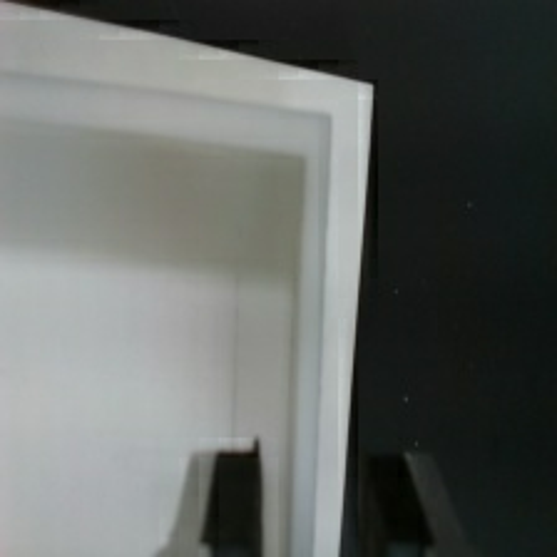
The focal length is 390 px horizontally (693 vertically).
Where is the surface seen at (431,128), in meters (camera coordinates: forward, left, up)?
(0.183, -0.069, 0.038)

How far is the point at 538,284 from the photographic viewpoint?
0.614 ft

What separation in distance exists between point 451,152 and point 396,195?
0.090 feet

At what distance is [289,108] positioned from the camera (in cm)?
15.6

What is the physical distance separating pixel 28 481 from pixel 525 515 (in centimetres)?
23.7

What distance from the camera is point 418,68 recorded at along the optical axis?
0.596ft

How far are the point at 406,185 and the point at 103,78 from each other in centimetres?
13.3

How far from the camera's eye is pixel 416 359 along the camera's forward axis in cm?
18.8

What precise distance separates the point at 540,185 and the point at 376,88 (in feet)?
0.268

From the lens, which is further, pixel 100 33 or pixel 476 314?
pixel 476 314

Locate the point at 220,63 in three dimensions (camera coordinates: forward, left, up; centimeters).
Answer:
(15.3, 2.4, 4.6)

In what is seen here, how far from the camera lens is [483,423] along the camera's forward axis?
0.190 meters

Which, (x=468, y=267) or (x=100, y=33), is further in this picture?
(x=468, y=267)

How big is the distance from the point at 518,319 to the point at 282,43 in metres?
0.134

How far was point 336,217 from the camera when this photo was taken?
0.522 feet

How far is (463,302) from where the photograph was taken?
0.614ft

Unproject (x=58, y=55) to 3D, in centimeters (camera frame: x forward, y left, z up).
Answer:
(15.2, 8.7, 4.7)

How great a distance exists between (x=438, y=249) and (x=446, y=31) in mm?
57

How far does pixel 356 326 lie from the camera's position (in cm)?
18.7

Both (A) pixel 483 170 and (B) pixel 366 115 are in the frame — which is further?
(A) pixel 483 170

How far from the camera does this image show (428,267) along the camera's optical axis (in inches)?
7.32
